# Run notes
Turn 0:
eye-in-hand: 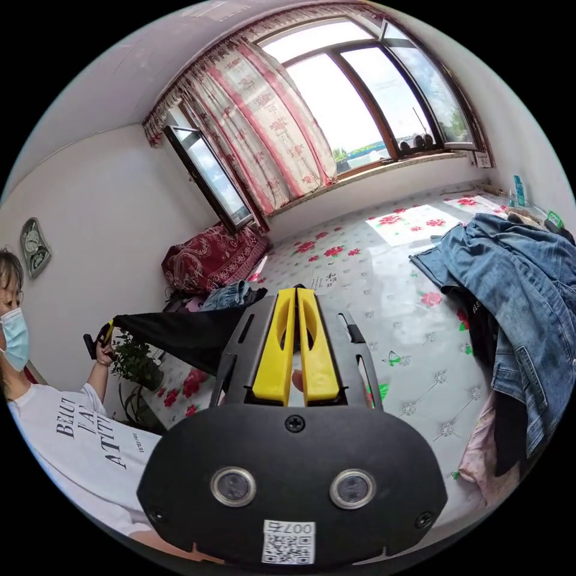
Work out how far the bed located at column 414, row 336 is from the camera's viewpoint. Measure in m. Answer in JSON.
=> {"result_m": 0.43}
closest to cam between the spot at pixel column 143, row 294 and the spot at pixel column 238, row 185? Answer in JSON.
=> {"result": "spot at pixel column 143, row 294"}
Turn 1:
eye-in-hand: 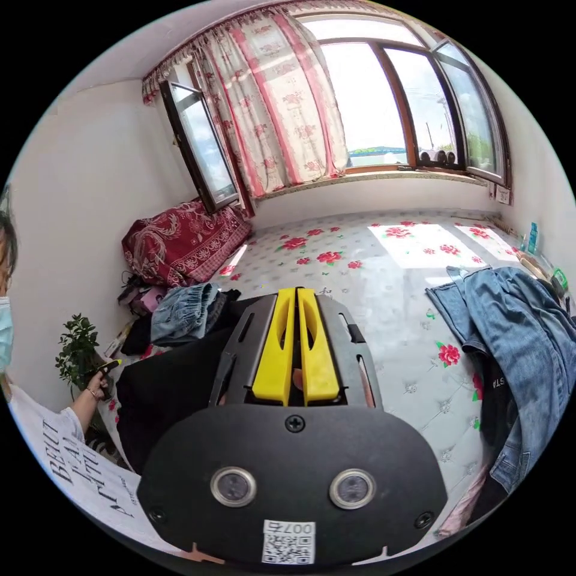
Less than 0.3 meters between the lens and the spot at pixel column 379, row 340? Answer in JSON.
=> {"result": false}
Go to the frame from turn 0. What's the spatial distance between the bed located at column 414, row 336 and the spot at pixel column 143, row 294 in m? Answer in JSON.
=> {"result_m": 1.87}
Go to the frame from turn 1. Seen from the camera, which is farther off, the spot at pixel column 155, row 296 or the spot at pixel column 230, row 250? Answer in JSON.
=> {"result": "spot at pixel column 230, row 250"}
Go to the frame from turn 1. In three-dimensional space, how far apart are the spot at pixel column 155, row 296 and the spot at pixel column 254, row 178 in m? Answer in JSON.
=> {"result_m": 1.26}
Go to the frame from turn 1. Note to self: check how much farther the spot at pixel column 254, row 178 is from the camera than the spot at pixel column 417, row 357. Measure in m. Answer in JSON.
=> {"result_m": 0.90}
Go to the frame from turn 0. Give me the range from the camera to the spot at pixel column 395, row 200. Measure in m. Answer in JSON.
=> {"result_m": 1.28}
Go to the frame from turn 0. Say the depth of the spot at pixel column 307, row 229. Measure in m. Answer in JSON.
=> {"result_m": 1.69}
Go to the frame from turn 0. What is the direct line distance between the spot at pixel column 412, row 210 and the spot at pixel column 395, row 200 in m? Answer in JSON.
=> {"result_m": 0.34}
